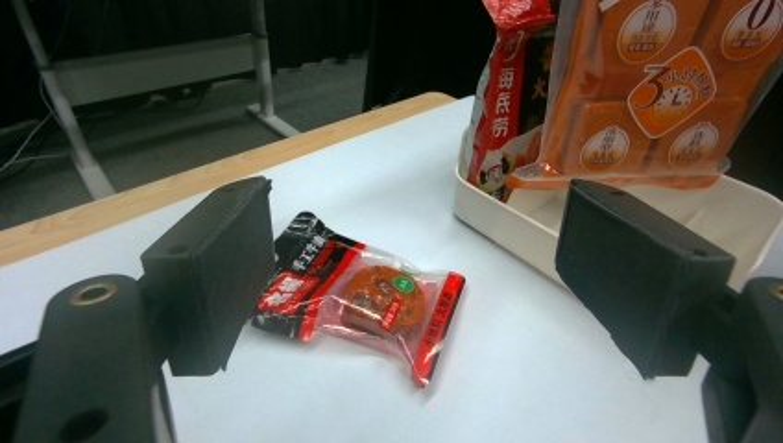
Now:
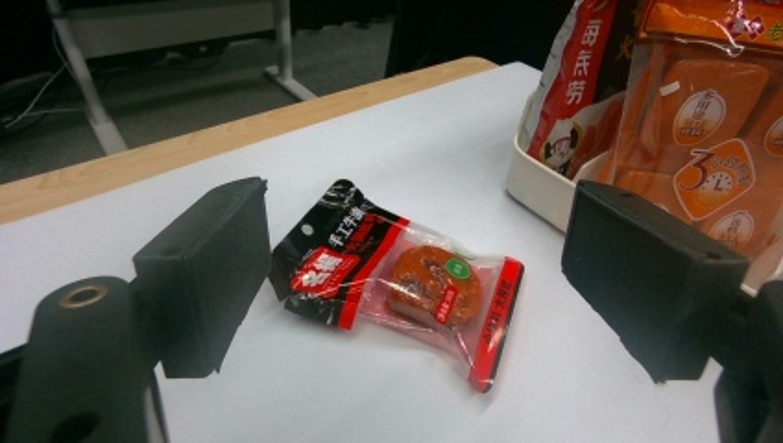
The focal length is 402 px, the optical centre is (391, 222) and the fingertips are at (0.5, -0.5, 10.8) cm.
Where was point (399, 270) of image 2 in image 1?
[352, 288]
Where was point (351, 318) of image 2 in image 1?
[310, 331]
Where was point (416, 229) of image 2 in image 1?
[371, 252]
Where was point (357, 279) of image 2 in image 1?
[314, 297]
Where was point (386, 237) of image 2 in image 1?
[343, 260]
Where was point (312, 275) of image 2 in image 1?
[277, 296]
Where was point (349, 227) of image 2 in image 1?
[311, 253]
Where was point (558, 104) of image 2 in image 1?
[487, 137]
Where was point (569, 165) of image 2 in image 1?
[505, 188]
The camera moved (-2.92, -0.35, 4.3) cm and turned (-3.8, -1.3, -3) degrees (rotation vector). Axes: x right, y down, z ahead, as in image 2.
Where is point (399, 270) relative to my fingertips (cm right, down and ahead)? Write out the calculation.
In image 1: (352, 288)
Lens distortion: small
With the camera's turn undone = (352, 288) rotated by (3.8, 1.3, 3) degrees = (359, 259)
Disparity in x = 359 − 399 = -40 px
Pixels from centre = 359 − 391 = -32 px
Depth = (focal length × move right − pixels from centre × move ahead) ÷ disparity = (402 × (-2.92) − (-32) × 4.3) ÷ (-40) = (-1173.84 − (-137.6)) ÷ (-40) = -1036.24 ÷ (-40) = 25.9 cm
Right of the camera = (x − centre x) × depth ÷ focal length = (399 − 391) × 25.9 ÷ 402 = 0.5 cm
Down from the camera = (y − centre y) × depth ÷ focal length = (270 − 222) × 25.9 ÷ 402 = 3.1 cm
From the fingertips = (right, down, depth) − fingertips = (0.5, 3.1, 25.9) − (0.5, -0.5, 10.8) = (0.0, 3.6, 15.1) cm
Between the fingers? no
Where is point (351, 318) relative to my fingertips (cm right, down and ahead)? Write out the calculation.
In image 1: (310, 331)
Lens distortion: small
With the camera's turn undone = (310, 331) rotated by (3.8, 1.3, 3) degrees = (316, 298)
Disparity in x = 316 − 351 = -35 px
Pixels from centre = 316 − 391 = -75 px
Depth = (focal length × move right − pixels from centre × move ahead) ÷ disparity = (402 × (-2.92) − (-75) × 4.3) ÷ (-35) = (-1173.84 − (-322.5)) ÷ (-35) = -851.34 ÷ (-35) = 24.3 cm
Right of the camera = (x − centre x) × depth ÷ focal length = (351 − 391) × 24.3 ÷ 402 = -2.4 cm
Down from the camera = (y − centre y) × depth ÷ focal length = (318 − 222) × 24.3 ÷ 402 = 5.8 cm
From the fingertips = (right, down, depth) − fingertips = (-2.4, 5.8, 24.3) − (0.5, -0.5, 10.8) = (-2.9, 6.3, 13.5) cm
Between the fingers? no
